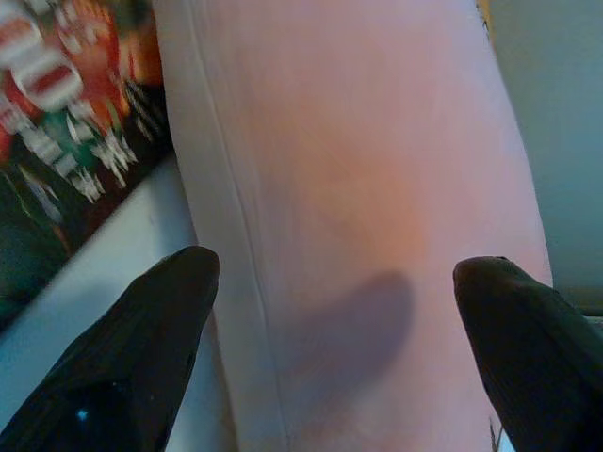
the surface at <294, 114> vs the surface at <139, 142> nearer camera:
the surface at <294, 114>
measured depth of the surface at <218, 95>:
5.6 inches
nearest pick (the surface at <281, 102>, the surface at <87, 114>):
the surface at <281, 102>
